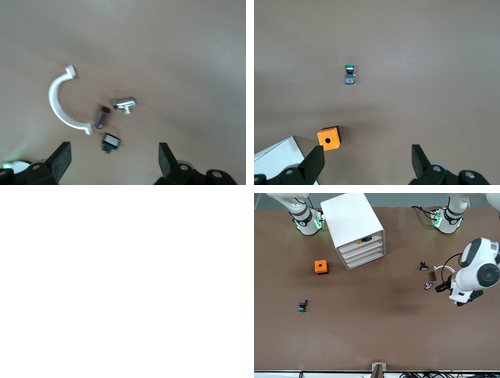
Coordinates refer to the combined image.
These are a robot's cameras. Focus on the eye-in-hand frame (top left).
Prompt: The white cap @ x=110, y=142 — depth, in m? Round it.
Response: 0.43

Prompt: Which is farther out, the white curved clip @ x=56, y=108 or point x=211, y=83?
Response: white curved clip @ x=56, y=108

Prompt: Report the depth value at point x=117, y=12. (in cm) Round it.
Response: 32

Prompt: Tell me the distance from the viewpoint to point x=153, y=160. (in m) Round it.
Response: 0.46

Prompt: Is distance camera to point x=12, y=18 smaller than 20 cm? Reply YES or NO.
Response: NO

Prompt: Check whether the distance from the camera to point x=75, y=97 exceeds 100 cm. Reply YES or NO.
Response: NO

